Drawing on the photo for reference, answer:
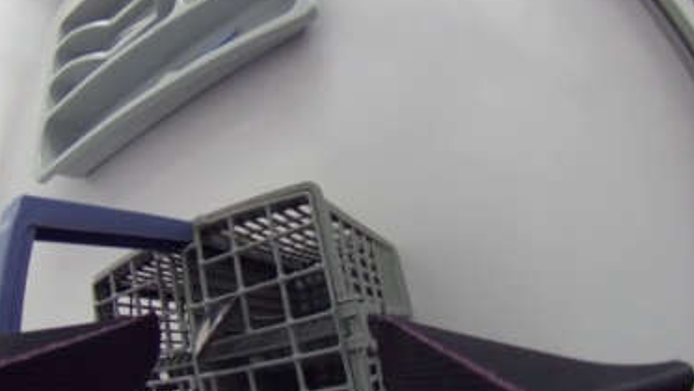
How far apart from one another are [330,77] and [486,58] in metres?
0.15

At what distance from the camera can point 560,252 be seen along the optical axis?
27.9 cm

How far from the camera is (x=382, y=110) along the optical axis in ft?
1.21

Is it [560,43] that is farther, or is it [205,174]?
[205,174]

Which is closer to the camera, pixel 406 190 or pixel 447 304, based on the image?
pixel 447 304

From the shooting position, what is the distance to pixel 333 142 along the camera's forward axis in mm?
375

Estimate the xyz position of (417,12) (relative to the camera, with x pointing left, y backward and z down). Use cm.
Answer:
(-7.5, -39.2, -18.3)

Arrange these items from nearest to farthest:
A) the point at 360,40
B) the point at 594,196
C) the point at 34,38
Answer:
the point at 594,196, the point at 360,40, the point at 34,38

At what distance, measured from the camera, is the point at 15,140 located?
637 mm

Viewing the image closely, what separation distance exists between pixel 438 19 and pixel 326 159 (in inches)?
6.98

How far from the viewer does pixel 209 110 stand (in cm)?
44.3

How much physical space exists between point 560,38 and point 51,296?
0.68m

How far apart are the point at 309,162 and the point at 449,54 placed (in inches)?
6.41

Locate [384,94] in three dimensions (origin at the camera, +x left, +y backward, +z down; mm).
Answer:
(-35, -374, -91)

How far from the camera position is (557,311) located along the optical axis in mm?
265

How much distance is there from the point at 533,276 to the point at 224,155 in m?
0.31

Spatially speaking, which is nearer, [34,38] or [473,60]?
[473,60]

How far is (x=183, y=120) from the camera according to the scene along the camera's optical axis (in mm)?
454

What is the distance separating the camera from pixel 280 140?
15.61 inches

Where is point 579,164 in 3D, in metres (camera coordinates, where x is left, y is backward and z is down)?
(-0.183, -0.294, -0.025)

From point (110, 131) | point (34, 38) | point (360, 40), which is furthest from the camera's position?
point (34, 38)

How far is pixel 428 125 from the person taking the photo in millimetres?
350

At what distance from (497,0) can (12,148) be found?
0.86 meters
